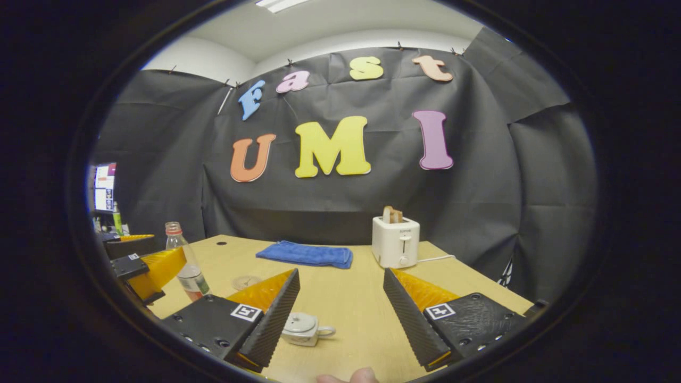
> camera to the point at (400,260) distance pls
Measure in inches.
17.6 in.
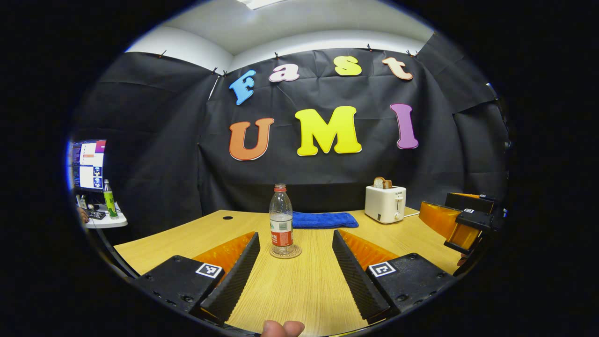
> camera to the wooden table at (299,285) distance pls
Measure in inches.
8.3 in.
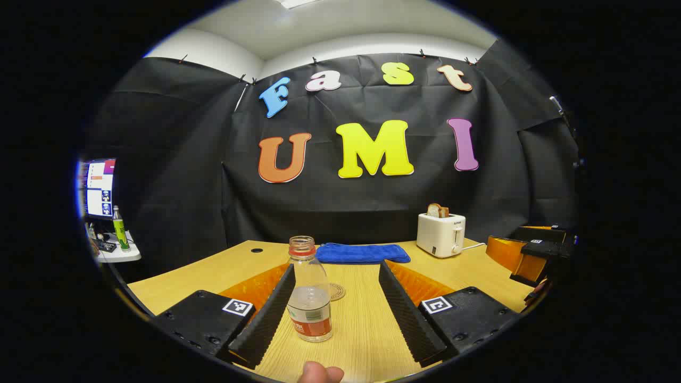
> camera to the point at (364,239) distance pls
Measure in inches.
29.2 in.
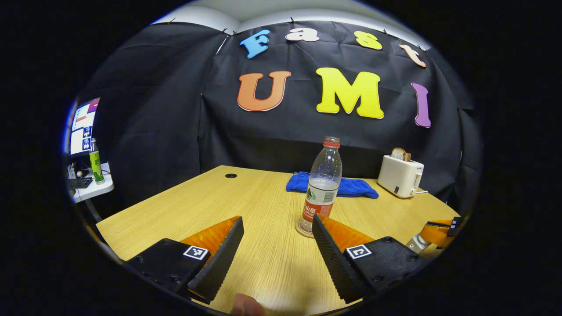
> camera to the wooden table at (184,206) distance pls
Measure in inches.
11.6 in.
